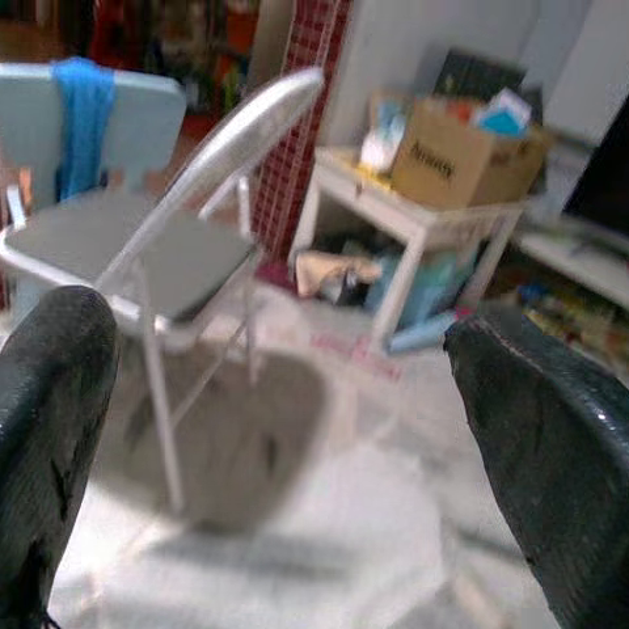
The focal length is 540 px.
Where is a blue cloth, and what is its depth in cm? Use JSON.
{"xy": [87, 84], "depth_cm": 93.6}
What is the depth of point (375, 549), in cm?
95.1
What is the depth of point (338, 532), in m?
0.96
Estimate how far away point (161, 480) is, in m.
1.00
